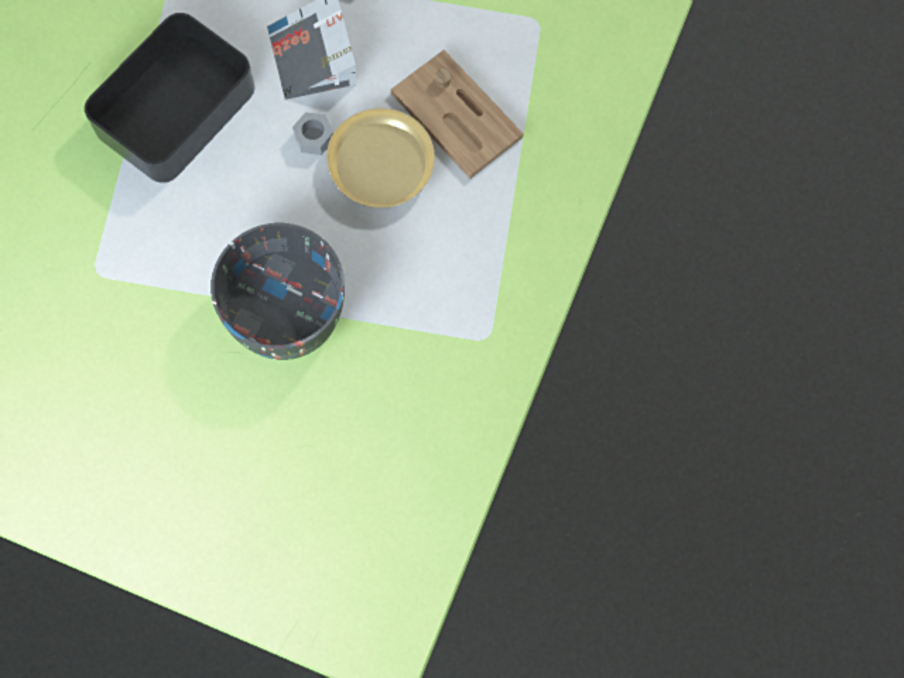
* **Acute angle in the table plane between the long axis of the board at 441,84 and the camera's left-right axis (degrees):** 49
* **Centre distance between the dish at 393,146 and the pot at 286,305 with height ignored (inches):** 6
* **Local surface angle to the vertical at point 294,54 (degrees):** 61
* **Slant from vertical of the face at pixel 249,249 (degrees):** 6
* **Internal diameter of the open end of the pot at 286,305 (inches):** 4
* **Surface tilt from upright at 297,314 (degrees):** 90
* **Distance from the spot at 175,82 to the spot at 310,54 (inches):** 5
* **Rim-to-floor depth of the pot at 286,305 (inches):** 2
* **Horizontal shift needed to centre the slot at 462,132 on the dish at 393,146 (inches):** 3
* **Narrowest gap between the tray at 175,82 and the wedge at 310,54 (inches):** 1
